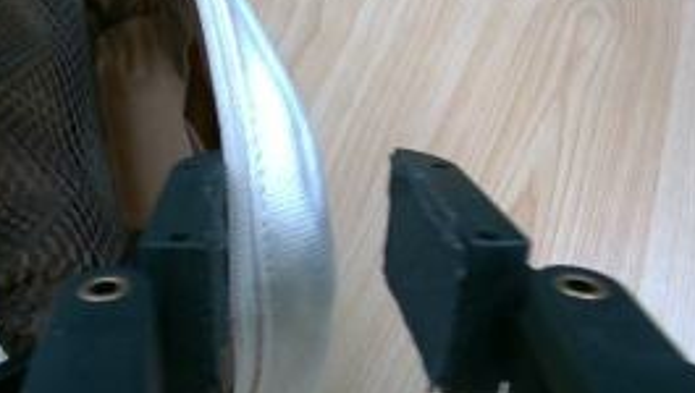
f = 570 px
Query: Estimate depth: the spot at pixel 329,72. I need it in millimetres.
Result: 251 mm
Query: Which sits closer to the camera, the pouch seen at 276,148 or the spot at pixel 638,221, in this frame?
Result: The pouch seen at 276,148
Query: What depth does the camera see the spot at pixel 567,336 at (millimetres)?
Result: 70 mm
Query: Between the spot at pixel 580,163 and the spot at pixel 452,64, how much farther out is the latter (millimetres)?
Result: 33 mm
Query: What is the depth value of the spot at pixel 163,276 (millimetres)?
Result: 75 mm
Query: Quick sanity check: the spot at pixel 177,370 more than 200 mm out from the camera? True or false?
Result: False
